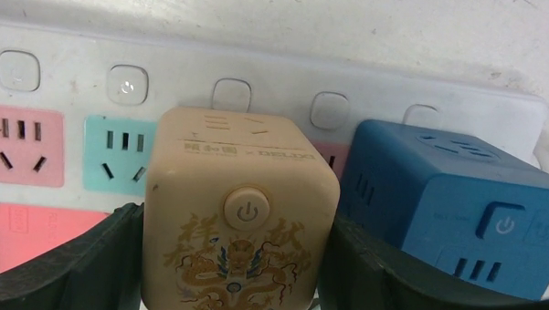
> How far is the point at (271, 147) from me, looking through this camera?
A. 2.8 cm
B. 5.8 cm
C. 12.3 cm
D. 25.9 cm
C
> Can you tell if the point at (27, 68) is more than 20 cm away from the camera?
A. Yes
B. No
B
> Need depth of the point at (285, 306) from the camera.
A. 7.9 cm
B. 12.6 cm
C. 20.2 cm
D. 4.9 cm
B
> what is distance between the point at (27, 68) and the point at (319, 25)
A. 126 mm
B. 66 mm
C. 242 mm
A
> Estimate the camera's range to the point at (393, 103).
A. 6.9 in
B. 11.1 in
A
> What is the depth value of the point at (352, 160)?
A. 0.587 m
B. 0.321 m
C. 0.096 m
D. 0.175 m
D
